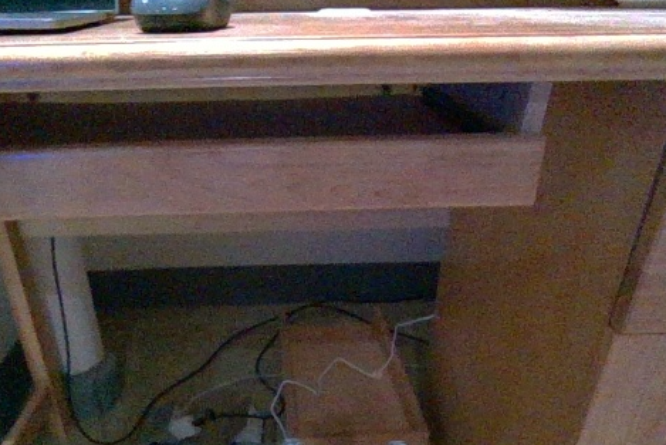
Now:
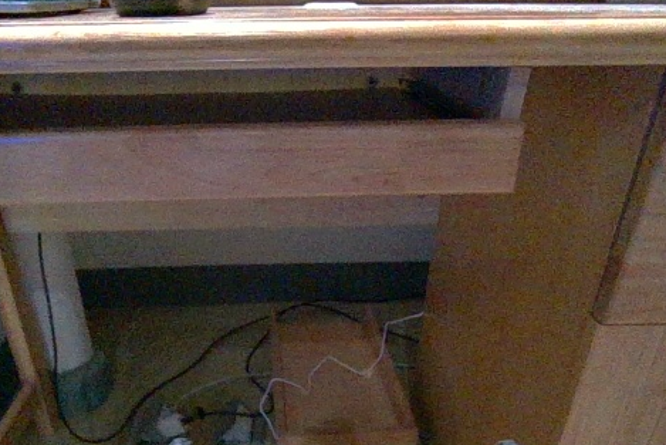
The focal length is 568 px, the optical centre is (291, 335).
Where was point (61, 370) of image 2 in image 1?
[73, 372]
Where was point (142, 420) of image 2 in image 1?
[153, 422]
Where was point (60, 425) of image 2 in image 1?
[72, 428]
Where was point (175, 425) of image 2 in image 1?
[186, 427]
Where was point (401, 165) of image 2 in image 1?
[422, 180]
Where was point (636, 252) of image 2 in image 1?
[655, 263]
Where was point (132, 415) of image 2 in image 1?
[144, 417]
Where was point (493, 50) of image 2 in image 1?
[515, 67]
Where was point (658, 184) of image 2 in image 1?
out of view
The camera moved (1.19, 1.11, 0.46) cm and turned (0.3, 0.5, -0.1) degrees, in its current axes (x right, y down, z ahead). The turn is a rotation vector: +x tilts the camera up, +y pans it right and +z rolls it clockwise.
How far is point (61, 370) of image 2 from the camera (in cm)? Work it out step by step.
Same point in image 1: (73, 372)
Lens distortion: small
Corrected for the turn = (73, 372) rotated by (-0.3, -0.5, 0.1) degrees = (67, 375)
Shift in x = 67 − 61 = 6 px, too small to triangulate
Depth by eye ≈ 119.4 cm
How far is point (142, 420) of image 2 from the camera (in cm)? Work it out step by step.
Same point in image 1: (153, 422)
Lens distortion: small
Corrected for the turn = (153, 422) rotated by (-0.3, -0.5, 0.1) degrees = (147, 425)
Shift in x = 147 − 142 = 5 px, too small to triangulate
Depth by eye ≈ 122.4 cm
